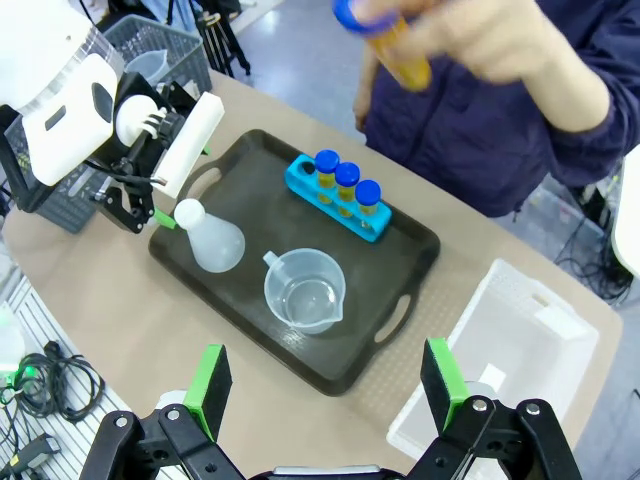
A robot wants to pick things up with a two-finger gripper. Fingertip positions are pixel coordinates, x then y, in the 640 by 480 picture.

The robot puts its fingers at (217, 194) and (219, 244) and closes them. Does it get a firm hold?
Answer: No

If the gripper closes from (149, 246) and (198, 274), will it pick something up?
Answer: No

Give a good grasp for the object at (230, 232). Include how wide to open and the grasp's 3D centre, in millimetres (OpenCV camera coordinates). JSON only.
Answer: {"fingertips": [[183, 249], [201, 196]], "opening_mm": 78, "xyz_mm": [-171, -33, 463]}

